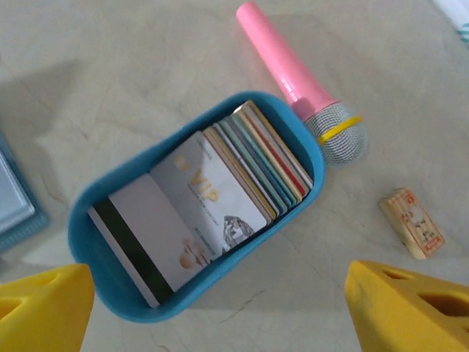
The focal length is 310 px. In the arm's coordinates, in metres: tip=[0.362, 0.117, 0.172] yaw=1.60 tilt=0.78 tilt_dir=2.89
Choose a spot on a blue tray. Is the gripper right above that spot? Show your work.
Blue tray: pixel (118, 292)
Spot straight below the gripper: (168, 265)
Offset right in the picture ≈ -0.034 m
Offset up in the picture ≈ -0.017 m
Picture right, in the arm's axes = (cos(yaw), sin(yaw)) = (cos(1.60), sin(1.60)) = (-0.029, 1.000)
Picture up, in the arm's axes = (-sin(yaw), cos(yaw)) = (-1.000, -0.029)
Move = offset right × picture right + offset up × picture up = -0.034 × (-0.029, 1.000) + (-0.017) × (-1.000, -0.029) = (0.018, -0.034) m
Target = tip + move = (0.362, 0.117) + (0.018, -0.034) = (0.380, 0.083) m
Distance to move = √(0.018² + (-0.034)²) = 0.038 m
Lined up (within 0.02 m)? 0.038 ≥ 0.02, so no
